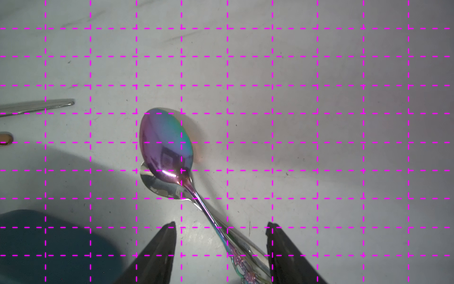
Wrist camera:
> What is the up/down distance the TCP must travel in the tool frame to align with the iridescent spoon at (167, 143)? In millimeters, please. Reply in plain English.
Roughly 29 mm up.
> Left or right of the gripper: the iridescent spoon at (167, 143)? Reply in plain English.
Should be left.
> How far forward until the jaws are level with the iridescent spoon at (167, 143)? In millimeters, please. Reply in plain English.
53 mm ahead.
